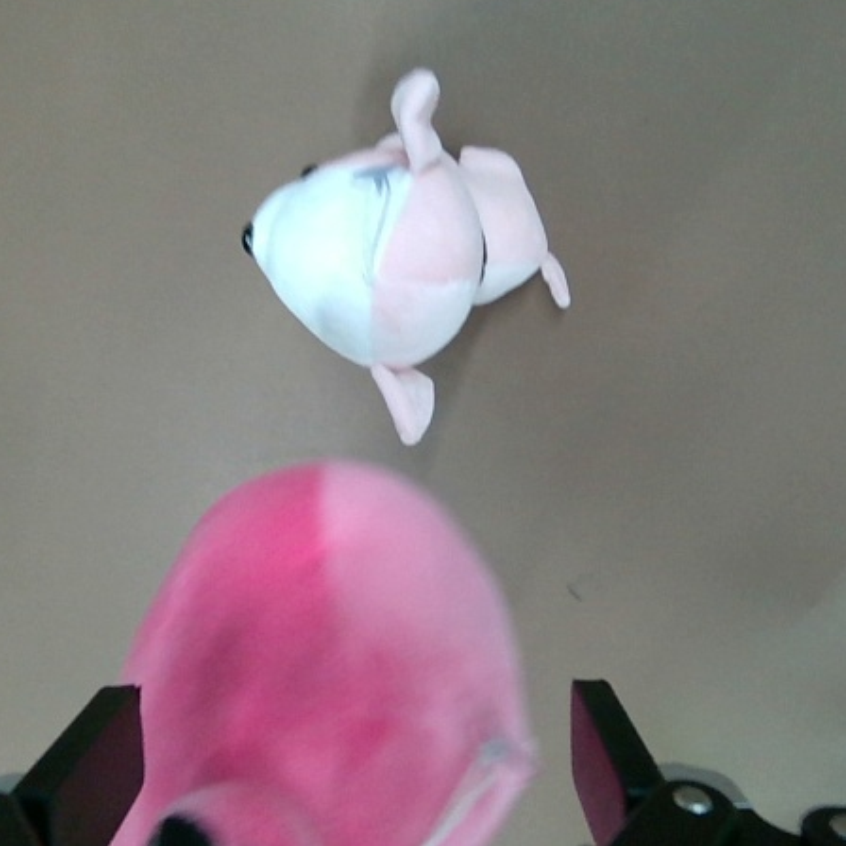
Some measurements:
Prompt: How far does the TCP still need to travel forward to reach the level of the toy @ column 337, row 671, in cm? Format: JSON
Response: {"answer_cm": 3}

